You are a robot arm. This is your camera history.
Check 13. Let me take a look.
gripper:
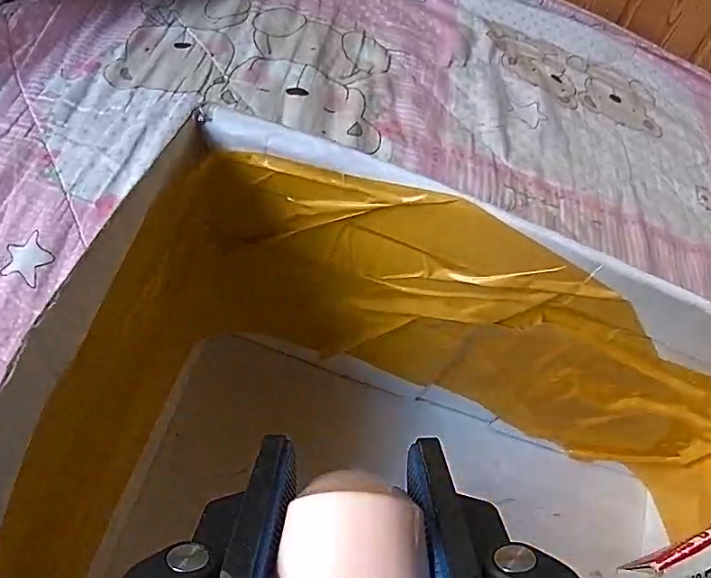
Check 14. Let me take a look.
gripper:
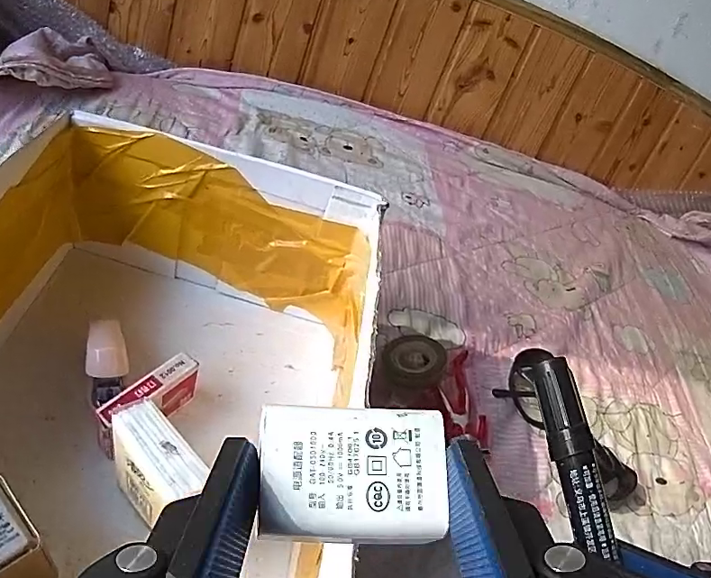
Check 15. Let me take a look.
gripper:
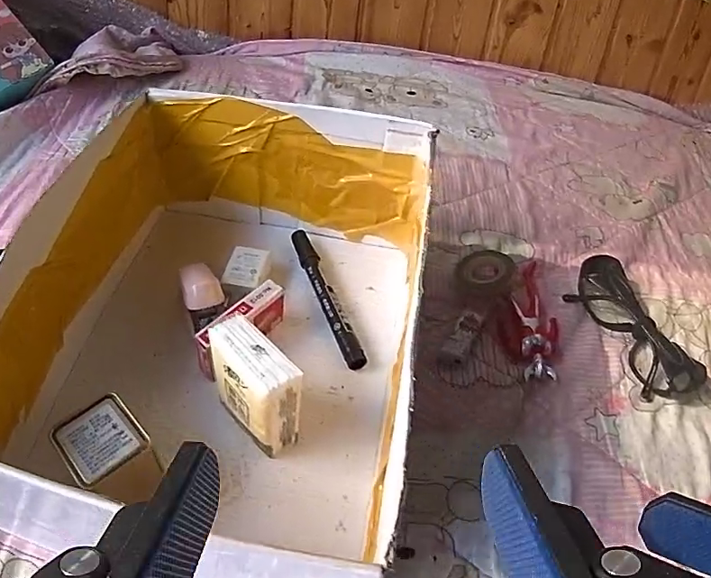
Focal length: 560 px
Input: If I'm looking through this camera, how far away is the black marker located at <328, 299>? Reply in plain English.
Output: Along the camera's viewing axis, the black marker located at <328, 299> is 15.9in out.
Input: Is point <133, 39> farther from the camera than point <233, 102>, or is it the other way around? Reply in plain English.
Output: Given point <133, 39> and point <233, 102>, the farther one from the lens is point <133, 39>.
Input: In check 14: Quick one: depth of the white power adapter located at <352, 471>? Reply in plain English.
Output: The photo places the white power adapter located at <352, 471> at a depth of 4.5in.
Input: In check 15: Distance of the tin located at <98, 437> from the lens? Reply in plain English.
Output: The camera sees the tin located at <98, 437> at a depth of 10.4in.
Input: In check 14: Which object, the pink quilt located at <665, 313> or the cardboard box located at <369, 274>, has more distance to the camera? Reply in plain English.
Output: Ranking the pink quilt located at <665, 313> and the cardboard box located at <369, 274> by depth, the farther comes out as the pink quilt.
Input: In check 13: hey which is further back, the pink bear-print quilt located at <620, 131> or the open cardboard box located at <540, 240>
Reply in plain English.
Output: Given the pink bear-print quilt located at <620, 131> and the open cardboard box located at <540, 240>, the farther one from the lens is the pink bear-print quilt.
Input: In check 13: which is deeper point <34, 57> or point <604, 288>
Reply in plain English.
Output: Looking at point <34, 57> and point <604, 288>, the one further back is point <34, 57>.
